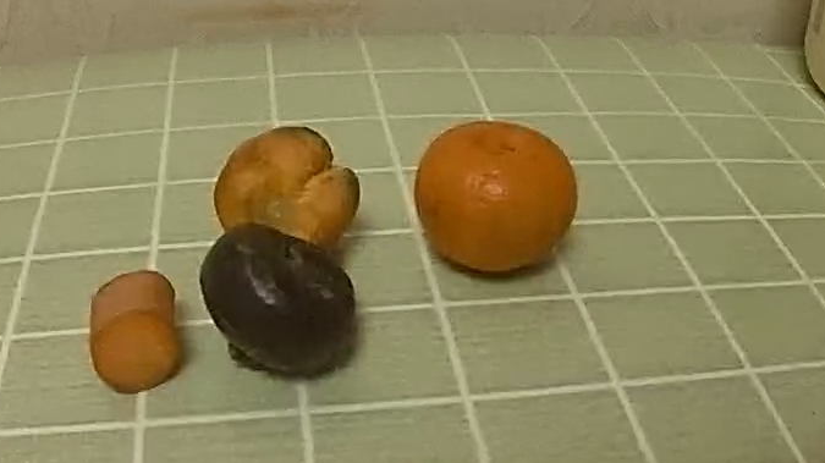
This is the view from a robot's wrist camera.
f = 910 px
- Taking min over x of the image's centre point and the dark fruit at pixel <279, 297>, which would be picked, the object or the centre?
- the object
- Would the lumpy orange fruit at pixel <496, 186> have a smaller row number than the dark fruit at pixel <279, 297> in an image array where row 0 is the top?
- yes
